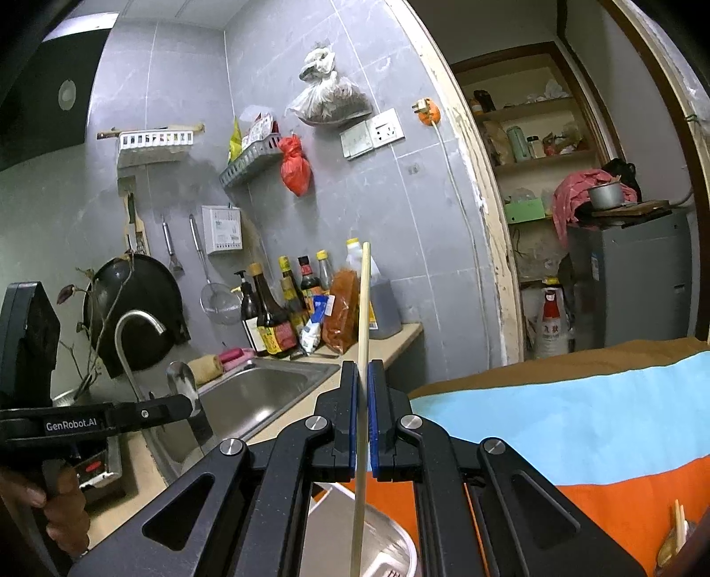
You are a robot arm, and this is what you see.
**Question:** Which has more distance from the camera: the surface at (256,318) or the surface at (409,147)?
**Answer:** the surface at (256,318)

**Question:** Which has more distance from the camera: the surface at (254,385) or the surface at (513,256)?
**Answer:** the surface at (254,385)

**Question:** Which has more distance from the camera: the surface at (301,329) or the surface at (359,286)?
**Answer:** the surface at (301,329)

**Question:** Find the depth of the surface at (463,270). Measure in millimeters.
**Answer:** 599 mm

**Question:** The surface at (513,256) from the surface at (359,286), distance (millimeters)?
**Answer:** 385 mm

